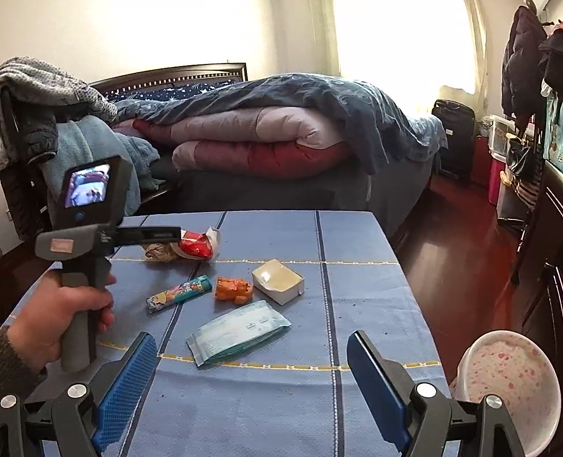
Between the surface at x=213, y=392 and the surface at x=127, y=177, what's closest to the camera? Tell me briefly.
The surface at x=213, y=392 is in front.
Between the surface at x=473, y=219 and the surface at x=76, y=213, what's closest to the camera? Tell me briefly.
The surface at x=76, y=213 is in front.
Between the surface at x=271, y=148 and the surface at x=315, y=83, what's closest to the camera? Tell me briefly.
The surface at x=315, y=83 is in front.
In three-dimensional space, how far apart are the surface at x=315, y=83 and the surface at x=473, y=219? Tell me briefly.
Approximately 1.684 m.
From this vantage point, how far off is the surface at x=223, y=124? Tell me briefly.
Looks like 0.659 m.
